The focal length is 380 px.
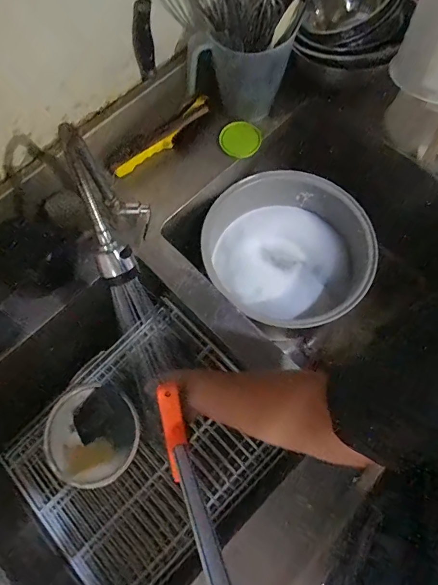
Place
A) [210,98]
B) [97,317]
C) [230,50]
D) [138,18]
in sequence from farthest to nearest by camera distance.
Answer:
[97,317] → [210,98] → [230,50] → [138,18]

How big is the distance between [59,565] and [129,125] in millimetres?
812

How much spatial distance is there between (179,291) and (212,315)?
7.3cm

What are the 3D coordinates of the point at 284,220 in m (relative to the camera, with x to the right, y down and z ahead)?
(0.155, -0.171, 0.899)

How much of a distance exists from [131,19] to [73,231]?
0.35 metres

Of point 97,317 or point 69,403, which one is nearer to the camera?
point 69,403

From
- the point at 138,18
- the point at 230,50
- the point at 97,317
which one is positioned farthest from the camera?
the point at 97,317

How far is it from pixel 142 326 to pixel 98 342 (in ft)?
0.35

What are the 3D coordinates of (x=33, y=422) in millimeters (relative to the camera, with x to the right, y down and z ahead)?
(-383, 269, 780)

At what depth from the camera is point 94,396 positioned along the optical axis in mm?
707

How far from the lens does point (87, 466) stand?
2.163 ft

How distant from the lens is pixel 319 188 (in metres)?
0.83

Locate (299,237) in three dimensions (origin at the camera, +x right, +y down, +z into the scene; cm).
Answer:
(19.0, -13.0, 89.1)

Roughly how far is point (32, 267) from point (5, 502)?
44.5 cm

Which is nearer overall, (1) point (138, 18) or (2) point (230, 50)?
(1) point (138, 18)

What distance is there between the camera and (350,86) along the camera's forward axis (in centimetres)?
72.5

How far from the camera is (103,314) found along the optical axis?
81.8 cm

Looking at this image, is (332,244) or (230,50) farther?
(332,244)

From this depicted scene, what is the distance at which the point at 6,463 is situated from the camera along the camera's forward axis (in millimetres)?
736

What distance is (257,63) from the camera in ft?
2.19

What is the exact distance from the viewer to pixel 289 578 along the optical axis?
0.52 m

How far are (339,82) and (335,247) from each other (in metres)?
0.34

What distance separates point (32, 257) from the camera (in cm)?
66.7
